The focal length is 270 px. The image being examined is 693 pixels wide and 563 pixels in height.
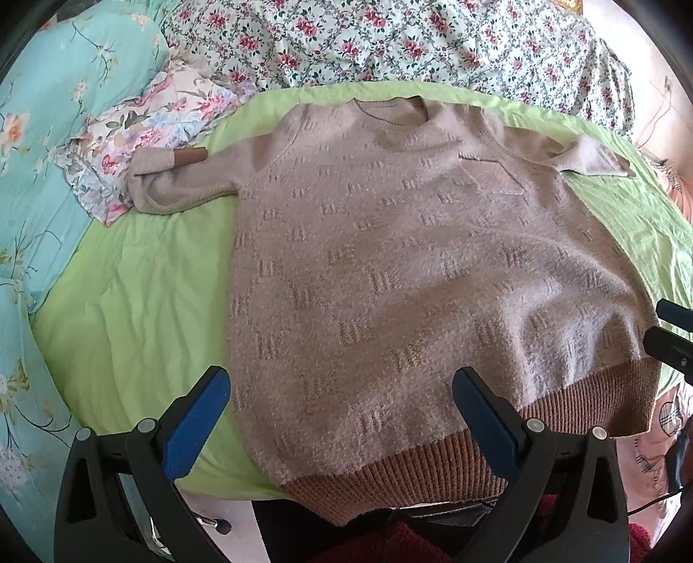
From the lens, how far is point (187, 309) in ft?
0.75

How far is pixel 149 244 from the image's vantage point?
29.6 cm

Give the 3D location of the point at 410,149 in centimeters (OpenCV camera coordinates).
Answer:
(9.9, -20.9, 35.2)

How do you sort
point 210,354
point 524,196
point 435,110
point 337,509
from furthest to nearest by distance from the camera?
1. point 435,110
2. point 524,196
3. point 210,354
4. point 337,509

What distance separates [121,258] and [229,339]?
0.25m

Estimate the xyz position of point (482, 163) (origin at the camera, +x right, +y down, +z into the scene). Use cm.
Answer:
(21.7, -19.8, 34.4)

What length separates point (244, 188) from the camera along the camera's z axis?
32.3 centimetres

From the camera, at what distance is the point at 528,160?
351mm

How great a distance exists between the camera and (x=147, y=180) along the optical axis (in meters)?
0.34

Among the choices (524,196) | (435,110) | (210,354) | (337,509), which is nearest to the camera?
(337,509)

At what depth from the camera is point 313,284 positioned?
232 mm

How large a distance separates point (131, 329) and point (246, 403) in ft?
0.54

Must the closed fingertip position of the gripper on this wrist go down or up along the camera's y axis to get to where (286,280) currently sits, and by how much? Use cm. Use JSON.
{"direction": "up", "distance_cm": 4.3}

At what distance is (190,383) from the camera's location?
0.18m

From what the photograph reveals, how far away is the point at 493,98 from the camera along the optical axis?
0.48 metres

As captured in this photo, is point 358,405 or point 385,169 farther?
point 385,169

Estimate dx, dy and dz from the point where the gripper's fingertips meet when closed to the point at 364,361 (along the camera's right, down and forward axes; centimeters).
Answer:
(1.5, 1.7, 5.6)

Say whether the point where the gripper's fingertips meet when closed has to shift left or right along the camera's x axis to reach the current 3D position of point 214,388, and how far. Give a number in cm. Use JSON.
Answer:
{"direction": "left", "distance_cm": 4.9}

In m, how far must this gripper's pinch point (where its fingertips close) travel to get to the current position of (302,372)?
0.07

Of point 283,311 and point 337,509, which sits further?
point 283,311

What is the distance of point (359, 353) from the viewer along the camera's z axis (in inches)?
7.49

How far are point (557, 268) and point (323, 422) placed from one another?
266 mm

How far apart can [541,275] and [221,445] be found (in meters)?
0.32

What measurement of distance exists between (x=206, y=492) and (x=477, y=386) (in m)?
0.21

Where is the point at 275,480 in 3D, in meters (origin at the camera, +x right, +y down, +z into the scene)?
(-0.048, 0.134, 0.149)

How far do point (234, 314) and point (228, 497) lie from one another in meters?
0.16

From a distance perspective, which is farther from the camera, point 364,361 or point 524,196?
point 524,196
